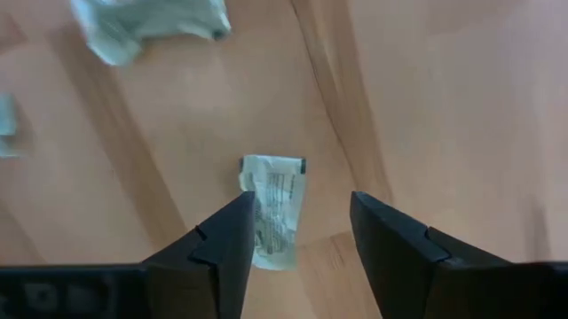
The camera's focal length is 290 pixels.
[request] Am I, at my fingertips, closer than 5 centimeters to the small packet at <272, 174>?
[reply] Yes
